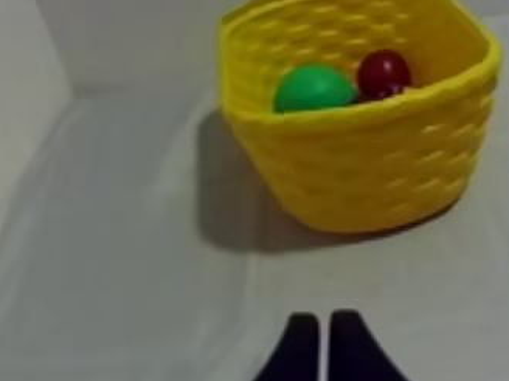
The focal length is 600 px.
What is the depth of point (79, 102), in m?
0.720
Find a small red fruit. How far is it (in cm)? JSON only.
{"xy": [385, 73], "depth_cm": 52.7}
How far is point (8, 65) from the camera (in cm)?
58.9
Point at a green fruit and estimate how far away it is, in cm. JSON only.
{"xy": [312, 92], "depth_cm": 47.5}
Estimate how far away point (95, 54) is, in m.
0.703
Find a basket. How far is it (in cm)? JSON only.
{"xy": [362, 155], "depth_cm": 37.6}
